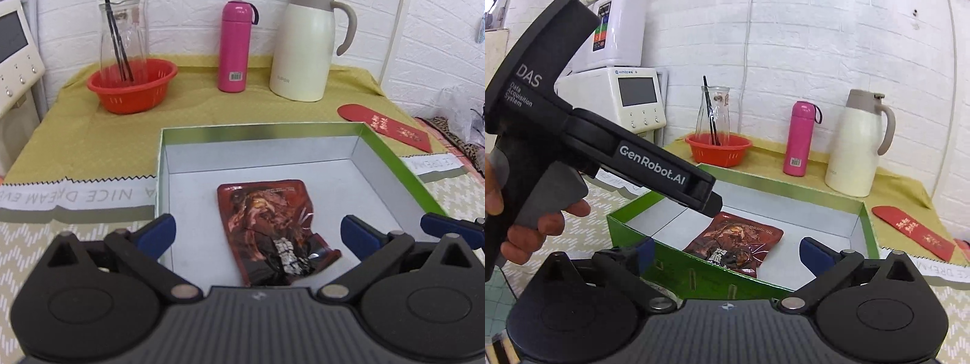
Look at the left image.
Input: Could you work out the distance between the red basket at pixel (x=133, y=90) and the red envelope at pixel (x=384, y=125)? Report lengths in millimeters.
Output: 499
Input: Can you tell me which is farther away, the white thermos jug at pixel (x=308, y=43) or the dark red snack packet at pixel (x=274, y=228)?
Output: white thermos jug
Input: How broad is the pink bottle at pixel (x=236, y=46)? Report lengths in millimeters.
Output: 63
